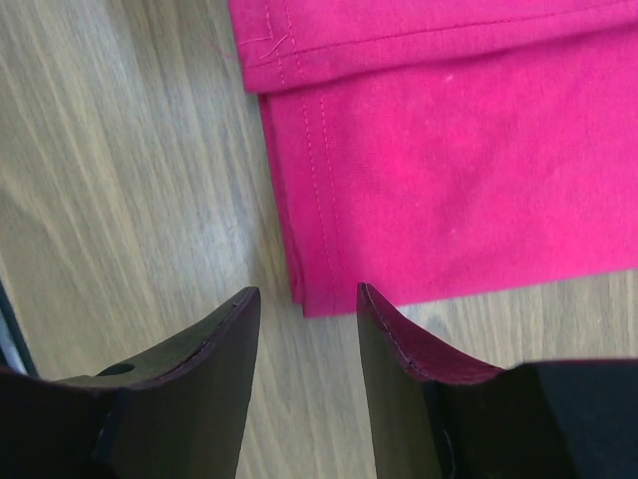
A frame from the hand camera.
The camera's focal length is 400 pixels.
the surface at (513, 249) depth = 17 centimetres
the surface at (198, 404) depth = 8 centimetres
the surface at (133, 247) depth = 17 centimetres
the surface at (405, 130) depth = 15 centimetres
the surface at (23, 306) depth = 17 centimetres
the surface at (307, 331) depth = 18 centimetres
